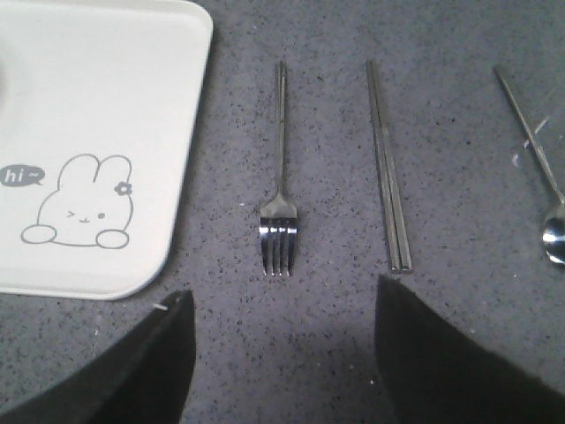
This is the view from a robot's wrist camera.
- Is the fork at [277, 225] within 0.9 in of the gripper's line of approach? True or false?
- false
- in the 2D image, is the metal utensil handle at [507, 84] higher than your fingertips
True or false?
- True.
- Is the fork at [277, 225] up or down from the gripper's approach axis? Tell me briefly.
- Move the gripper down.
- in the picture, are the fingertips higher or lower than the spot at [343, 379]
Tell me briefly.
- The fingertips are higher in the picture.
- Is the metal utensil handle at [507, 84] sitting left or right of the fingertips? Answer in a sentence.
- To center on the metal utensil handle at [507, 84], the arm must translate right.
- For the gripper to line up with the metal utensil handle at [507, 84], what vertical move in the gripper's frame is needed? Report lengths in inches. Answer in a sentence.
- To bring the jaws onto the metal utensil handle at [507, 84] vertically in the wrist view, the gripper should travel 1.4 in up.
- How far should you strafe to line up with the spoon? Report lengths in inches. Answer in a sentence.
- Compared with the fingertips, the spoon sits off to the side by 7.0 in to the right.
